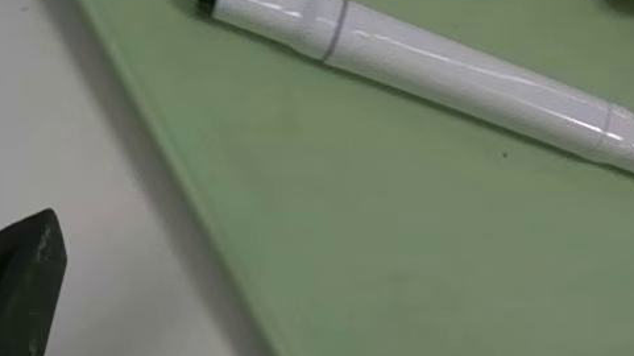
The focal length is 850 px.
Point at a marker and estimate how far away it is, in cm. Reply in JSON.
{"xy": [451, 71], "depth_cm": 23.0}
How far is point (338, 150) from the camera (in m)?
0.23
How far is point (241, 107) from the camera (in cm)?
22.9
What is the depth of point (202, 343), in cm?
22.4
